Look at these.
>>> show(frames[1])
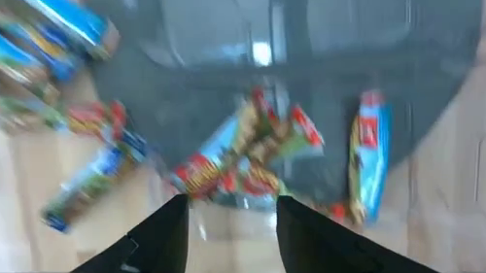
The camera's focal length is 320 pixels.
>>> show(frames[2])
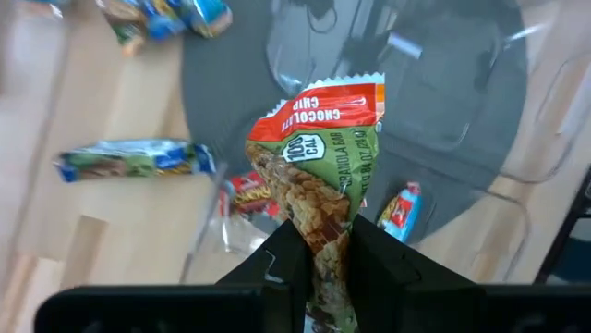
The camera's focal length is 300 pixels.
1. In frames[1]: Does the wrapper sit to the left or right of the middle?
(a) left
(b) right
b
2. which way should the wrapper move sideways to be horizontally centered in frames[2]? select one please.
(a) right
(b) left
a
